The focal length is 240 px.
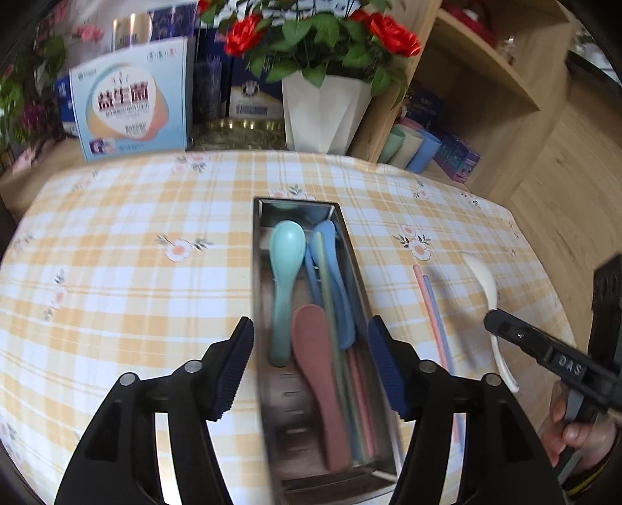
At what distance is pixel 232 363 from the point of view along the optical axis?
8.1 centimetres

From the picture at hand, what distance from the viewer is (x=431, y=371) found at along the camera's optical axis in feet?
0.23

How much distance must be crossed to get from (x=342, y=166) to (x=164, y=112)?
35.6cm

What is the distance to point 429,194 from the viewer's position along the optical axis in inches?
17.19

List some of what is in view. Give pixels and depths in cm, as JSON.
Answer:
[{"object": "green chopstick", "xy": [331, 310], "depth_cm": 20.2}, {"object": "steel tray", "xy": [259, 295], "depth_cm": 17.8}, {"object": "pink spoon", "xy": [317, 373], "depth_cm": 17.5}, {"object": "blue spoon", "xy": [338, 287], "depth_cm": 21.5}, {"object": "blue chopstick", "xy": [441, 326], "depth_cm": 24.4}, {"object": "brass dish", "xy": [239, 134], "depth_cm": 47.2}]

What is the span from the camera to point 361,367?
186 mm

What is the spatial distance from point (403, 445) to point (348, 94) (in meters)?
0.44

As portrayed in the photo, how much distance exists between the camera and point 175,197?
0.28 m

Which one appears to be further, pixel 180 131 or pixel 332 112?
pixel 180 131

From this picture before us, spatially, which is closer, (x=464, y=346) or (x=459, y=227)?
(x=464, y=346)

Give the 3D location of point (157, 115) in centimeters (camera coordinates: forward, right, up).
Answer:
(32.5, -28.9, 27.2)

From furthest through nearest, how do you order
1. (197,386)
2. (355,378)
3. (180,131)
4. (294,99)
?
1. (180,131)
2. (294,99)
3. (355,378)
4. (197,386)

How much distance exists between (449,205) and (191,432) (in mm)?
536

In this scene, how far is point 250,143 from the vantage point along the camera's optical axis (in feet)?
1.48

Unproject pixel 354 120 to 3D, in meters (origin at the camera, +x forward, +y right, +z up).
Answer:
(0.356, 0.077, 0.237)

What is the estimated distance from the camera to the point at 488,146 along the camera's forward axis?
0.50m

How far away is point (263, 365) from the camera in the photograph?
0.15m

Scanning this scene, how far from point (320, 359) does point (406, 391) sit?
0.407 feet
